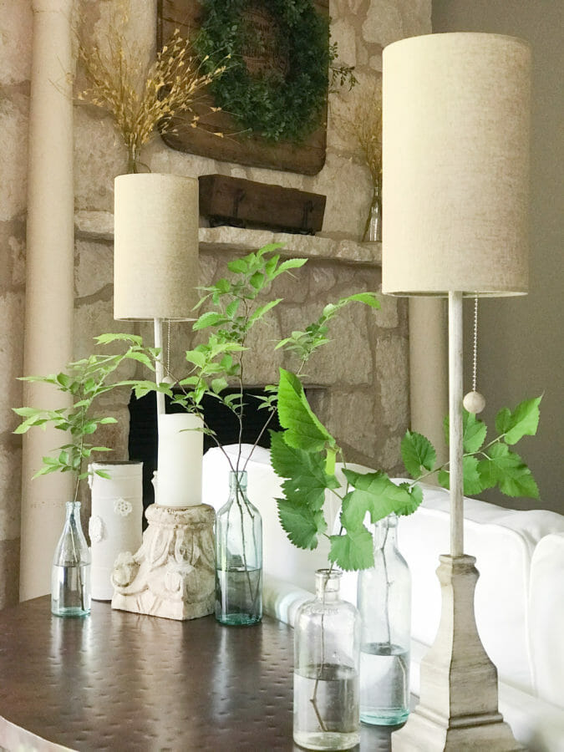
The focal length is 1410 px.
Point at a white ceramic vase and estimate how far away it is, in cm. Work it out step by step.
Location: (114, 520)
Endpoints: (102, 600), (124, 461)
Size in the image = √((124 - 102)² + (600 - 461)²) = 141 px
True size ≈ 23.4 cm
Depth = focal length · true size / size in the image = 1410 · 23.4 / 141 = 234.0 cm
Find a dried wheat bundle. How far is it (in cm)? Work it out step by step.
Location: (144, 85)
Endpoints: (78, 58), (222, 134)
Size in the image = √((222 - 78)² + (134 - 58)²) = 163 px
True size ≈ 43.9 cm
Depth = focal length · true size / size in the image = 1410 · 43.9 / 163 = 379.7 cm
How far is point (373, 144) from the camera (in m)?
4.584
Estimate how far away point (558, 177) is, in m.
4.521
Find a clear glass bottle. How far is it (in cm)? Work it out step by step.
Location: (385, 631)
Endpoints: (383, 724), (387, 517)
Size in the image = √((387 - 383)² + (724 - 517)²) = 207 px
True size ≈ 25.6 cm
Depth = focal length · true size / size in the image = 1410 · 25.6 / 207 = 174.4 cm
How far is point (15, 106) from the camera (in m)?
3.600
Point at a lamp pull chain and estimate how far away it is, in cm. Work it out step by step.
Location: (475, 395)
Endpoints: (474, 412), (476, 293)
Size in the image = √((476 - 474)² + (412 - 293)²) = 119 px
True size ≈ 14.2 cm
Depth = focal length · true size / size in the image = 1410 · 14.2 / 119 = 168.3 cm
